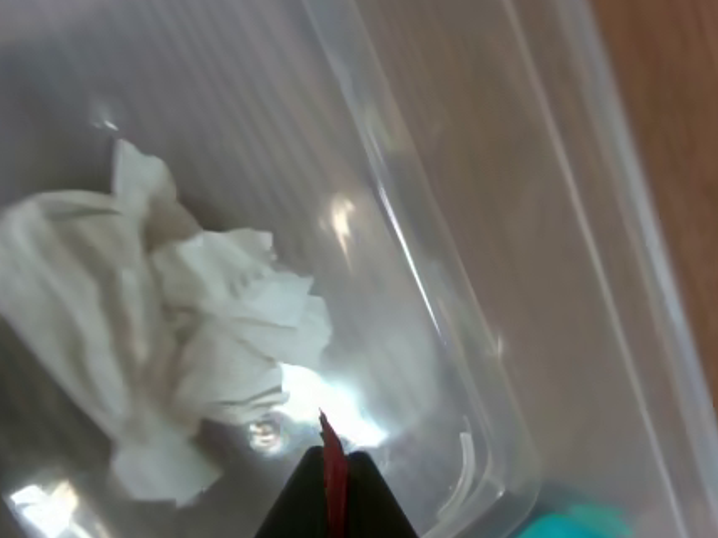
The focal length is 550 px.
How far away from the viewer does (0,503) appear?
0.168m

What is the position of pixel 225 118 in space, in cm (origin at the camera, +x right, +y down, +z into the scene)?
(-4.8, -5.4, 19.3)

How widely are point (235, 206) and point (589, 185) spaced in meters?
0.169

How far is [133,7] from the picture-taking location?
0.180 metres

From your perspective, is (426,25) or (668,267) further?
(668,267)

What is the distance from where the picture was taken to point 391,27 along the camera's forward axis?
0.715 ft

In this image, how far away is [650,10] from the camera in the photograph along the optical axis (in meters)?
0.275

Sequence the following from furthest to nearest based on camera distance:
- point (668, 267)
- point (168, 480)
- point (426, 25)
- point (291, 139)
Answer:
point (668, 267) > point (426, 25) > point (291, 139) > point (168, 480)

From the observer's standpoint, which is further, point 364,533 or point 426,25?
point 426,25

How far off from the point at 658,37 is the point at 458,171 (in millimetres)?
138

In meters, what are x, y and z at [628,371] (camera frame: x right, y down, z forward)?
(0.136, 0.052, 0.279)

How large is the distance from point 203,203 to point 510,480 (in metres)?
0.182

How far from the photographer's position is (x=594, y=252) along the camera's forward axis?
267 mm

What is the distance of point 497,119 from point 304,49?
0.090 m

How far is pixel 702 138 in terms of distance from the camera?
0.293m

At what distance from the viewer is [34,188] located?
0.169m

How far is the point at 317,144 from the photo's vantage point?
0.681 ft

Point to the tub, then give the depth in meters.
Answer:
(473, 230), 0.237 meters

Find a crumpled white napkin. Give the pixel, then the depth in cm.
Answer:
(163, 320), 16.0 cm
